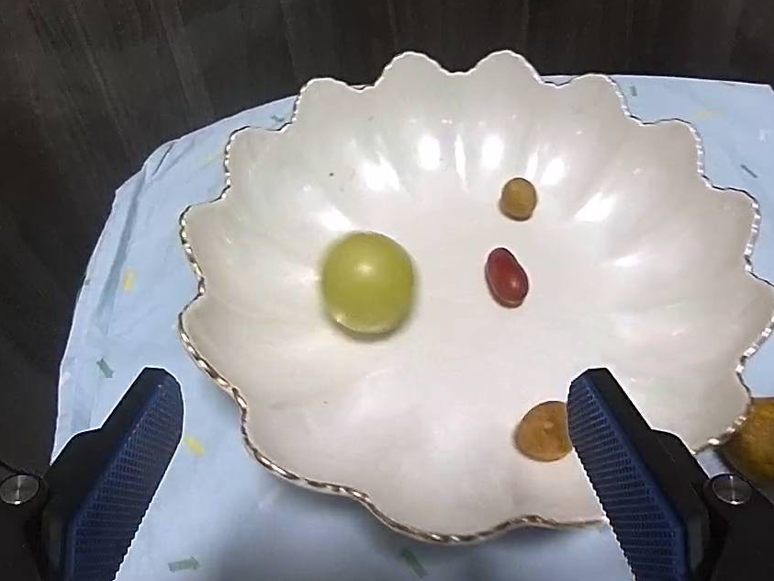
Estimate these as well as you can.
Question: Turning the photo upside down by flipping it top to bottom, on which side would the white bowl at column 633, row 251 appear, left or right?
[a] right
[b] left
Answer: [a] right

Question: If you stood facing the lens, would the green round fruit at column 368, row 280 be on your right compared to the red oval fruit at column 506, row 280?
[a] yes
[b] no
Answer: [a] yes

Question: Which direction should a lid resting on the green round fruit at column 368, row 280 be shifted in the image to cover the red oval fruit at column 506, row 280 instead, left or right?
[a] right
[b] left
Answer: [a] right

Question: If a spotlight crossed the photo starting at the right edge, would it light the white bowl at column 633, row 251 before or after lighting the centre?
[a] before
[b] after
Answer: [a] before

